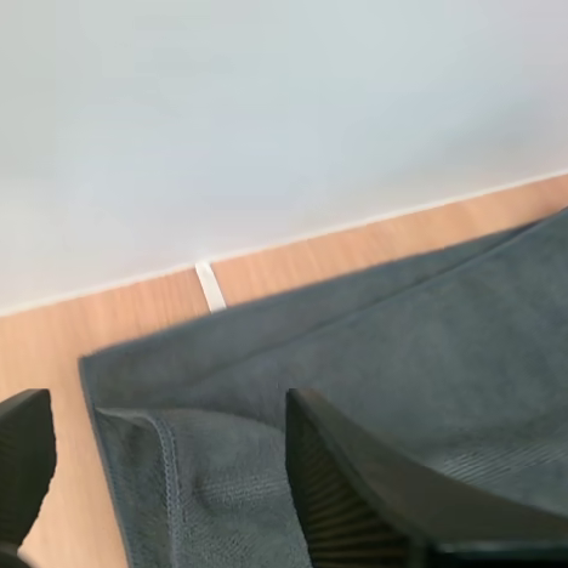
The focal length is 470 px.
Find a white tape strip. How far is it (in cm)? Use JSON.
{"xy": [215, 300], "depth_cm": 29.4}
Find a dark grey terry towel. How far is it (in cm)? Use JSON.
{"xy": [460, 351], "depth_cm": 29.1}
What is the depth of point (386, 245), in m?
0.323
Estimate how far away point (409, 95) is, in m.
0.210
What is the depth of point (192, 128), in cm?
18.5
